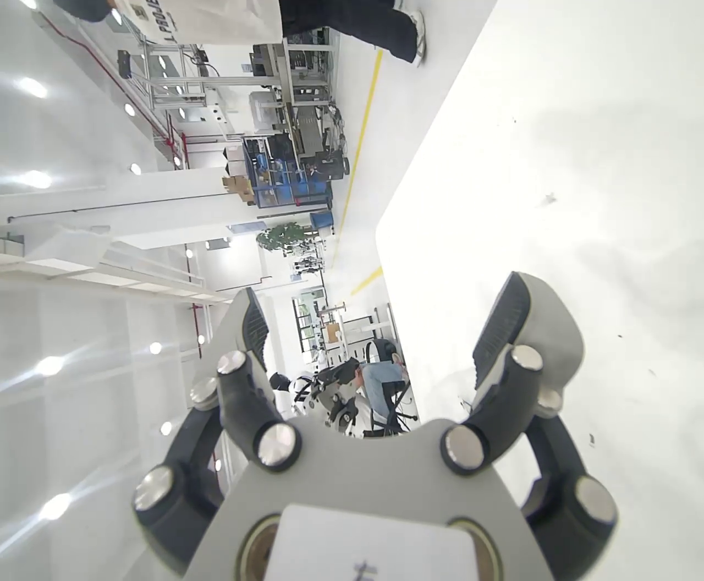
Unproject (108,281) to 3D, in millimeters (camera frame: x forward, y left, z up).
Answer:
(4259, 4601, -178)

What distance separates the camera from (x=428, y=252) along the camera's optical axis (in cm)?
42.3

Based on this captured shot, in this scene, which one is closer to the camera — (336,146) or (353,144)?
(353,144)

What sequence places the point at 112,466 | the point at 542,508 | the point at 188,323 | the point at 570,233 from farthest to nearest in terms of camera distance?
the point at 188,323 > the point at 112,466 > the point at 570,233 > the point at 542,508

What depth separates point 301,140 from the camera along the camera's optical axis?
152.24 inches

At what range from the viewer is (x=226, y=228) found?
5068 millimetres

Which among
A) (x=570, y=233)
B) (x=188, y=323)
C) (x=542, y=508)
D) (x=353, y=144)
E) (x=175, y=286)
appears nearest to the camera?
(x=542, y=508)

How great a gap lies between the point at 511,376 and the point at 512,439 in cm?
1.6

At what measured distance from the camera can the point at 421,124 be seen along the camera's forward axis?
163.4 centimetres

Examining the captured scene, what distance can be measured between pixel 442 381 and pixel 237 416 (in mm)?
461

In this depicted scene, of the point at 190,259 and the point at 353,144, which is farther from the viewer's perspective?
the point at 190,259

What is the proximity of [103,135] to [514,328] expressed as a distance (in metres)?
6.645

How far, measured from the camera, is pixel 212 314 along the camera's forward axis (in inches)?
269.38

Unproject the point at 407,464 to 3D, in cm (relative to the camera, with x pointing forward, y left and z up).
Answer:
(5.6, -0.8, -4.4)

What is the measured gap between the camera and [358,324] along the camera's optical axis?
12.128ft

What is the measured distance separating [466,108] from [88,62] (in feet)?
22.414

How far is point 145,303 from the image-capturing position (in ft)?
16.696

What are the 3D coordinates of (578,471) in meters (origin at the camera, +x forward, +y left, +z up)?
(0.067, -0.056, -0.054)

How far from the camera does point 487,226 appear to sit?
0.889 feet

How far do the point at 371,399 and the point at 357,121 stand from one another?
3126 mm

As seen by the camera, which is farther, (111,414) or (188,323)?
(188,323)

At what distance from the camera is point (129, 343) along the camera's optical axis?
176.33 inches

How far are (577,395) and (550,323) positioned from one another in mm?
189
